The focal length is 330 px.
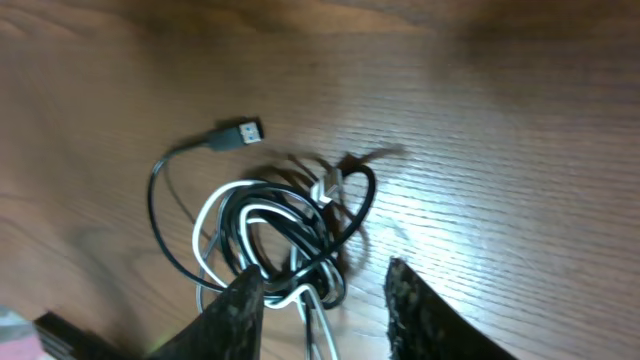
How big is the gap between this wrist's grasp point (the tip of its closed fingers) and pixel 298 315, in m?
0.167

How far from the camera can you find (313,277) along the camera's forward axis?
7.96 inches

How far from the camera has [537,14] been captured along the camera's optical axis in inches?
5.07

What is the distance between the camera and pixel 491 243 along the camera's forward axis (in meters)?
0.165

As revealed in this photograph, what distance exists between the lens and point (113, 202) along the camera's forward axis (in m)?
0.312

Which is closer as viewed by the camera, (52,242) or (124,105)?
(124,105)

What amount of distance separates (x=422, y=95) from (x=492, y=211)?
67mm

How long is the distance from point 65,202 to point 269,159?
28.9cm

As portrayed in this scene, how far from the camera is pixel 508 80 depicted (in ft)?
0.459

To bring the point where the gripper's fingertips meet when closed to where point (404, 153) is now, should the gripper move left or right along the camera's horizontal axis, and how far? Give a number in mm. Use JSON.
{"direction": "right", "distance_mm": 46}

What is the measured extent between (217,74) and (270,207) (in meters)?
0.092

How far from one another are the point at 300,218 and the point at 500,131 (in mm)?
116

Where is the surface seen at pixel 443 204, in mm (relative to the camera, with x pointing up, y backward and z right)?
(-14, -170, 66)

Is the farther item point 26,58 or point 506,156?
point 26,58

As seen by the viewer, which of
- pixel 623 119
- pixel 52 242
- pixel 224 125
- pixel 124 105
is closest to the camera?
pixel 623 119

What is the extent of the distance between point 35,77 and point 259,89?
0.843ft

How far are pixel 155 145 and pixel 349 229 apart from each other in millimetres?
176

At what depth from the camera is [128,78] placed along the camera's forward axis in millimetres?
247

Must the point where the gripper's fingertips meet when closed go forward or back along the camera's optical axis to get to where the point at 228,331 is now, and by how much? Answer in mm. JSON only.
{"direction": "back", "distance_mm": 24}

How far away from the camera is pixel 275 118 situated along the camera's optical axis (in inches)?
7.84

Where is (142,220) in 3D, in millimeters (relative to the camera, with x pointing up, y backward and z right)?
(-39, -300, -162)

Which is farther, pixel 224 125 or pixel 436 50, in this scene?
pixel 224 125

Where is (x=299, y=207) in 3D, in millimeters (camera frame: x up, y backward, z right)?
(-19, -209, -11)

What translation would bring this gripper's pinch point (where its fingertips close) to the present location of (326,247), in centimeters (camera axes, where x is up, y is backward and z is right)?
(-0.5, -9.2, 0.6)

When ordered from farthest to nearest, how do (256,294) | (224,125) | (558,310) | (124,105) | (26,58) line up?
(26,58), (124,105), (224,125), (558,310), (256,294)

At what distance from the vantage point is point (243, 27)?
18.9 centimetres

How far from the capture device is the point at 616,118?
12.8cm
